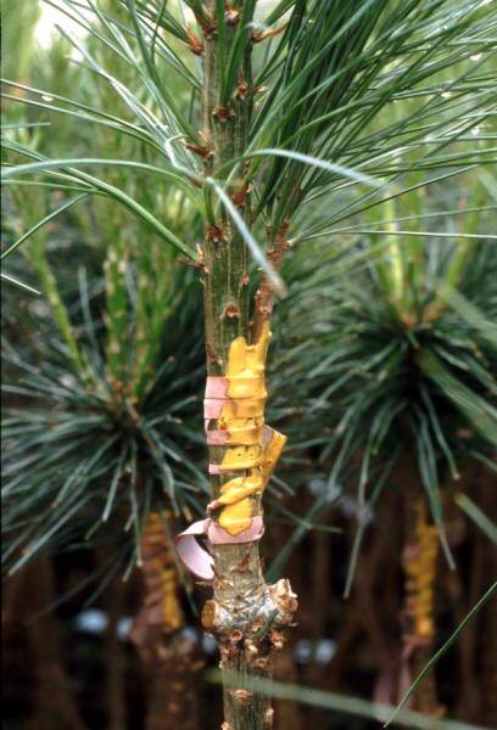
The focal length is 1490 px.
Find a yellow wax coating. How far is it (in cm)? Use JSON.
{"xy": [235, 420], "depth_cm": 41.5}
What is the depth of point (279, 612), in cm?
42.0
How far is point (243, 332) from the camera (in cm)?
41.8
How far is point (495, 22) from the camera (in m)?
0.42
